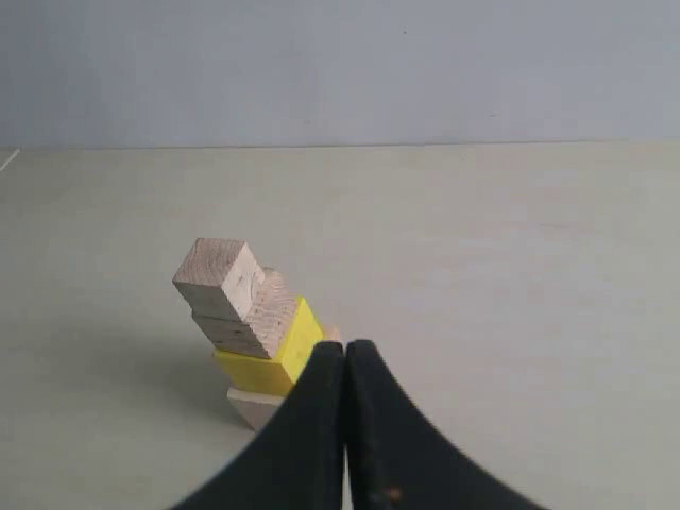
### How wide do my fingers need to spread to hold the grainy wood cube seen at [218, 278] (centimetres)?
5.4 cm.

